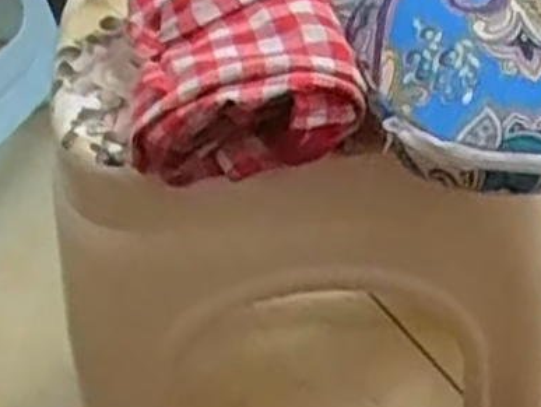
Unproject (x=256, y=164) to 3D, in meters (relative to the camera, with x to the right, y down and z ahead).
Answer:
(-0.007, -0.020, 0.482)

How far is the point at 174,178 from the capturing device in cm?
49.2

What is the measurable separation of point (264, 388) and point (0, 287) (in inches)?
13.09

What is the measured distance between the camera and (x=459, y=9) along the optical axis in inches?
18.38

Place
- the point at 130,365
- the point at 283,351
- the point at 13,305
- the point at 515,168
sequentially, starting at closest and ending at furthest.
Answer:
the point at 515,168 → the point at 130,365 → the point at 283,351 → the point at 13,305

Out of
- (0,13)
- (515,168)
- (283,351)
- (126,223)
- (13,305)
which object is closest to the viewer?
(515,168)

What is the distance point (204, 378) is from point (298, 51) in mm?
519

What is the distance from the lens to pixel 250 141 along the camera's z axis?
48.6cm

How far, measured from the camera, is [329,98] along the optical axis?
1.496ft

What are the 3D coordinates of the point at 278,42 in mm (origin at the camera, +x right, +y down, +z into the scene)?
(4, -78, 472)

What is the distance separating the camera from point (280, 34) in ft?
1.560

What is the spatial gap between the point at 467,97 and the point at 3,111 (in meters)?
0.908

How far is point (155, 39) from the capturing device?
0.515 metres

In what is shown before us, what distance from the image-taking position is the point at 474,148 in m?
0.430

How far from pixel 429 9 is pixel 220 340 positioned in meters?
0.508

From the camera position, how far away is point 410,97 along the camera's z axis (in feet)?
1.478

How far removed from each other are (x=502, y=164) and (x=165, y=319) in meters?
0.229

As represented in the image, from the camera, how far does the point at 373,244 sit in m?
0.534

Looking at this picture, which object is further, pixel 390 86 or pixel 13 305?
pixel 13 305

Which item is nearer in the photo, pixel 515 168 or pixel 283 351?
pixel 515 168

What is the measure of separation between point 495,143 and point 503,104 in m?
0.020

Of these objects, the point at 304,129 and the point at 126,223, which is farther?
the point at 126,223

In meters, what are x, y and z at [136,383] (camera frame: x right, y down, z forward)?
(-0.083, 0.111, 0.600)
